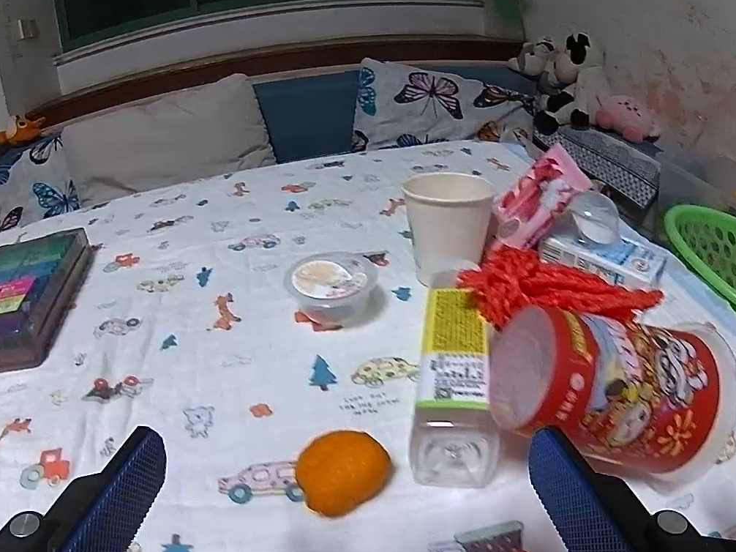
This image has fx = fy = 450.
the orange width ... 46mm.
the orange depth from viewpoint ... 213mm.
